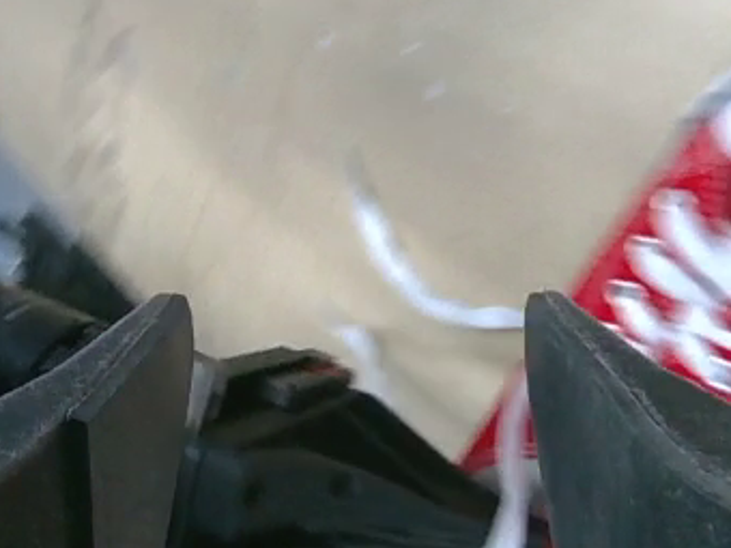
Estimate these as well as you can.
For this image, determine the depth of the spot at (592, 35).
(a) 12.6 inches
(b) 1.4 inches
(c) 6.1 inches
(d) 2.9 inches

a

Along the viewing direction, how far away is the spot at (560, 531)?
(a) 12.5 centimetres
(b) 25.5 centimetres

a

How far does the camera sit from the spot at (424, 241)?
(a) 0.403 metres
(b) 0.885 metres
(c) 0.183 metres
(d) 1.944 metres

a

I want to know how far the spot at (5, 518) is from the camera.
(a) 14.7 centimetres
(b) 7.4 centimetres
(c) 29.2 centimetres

b

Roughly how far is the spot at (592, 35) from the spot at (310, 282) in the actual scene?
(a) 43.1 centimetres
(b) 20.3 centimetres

b

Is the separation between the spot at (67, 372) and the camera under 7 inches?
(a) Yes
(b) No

a

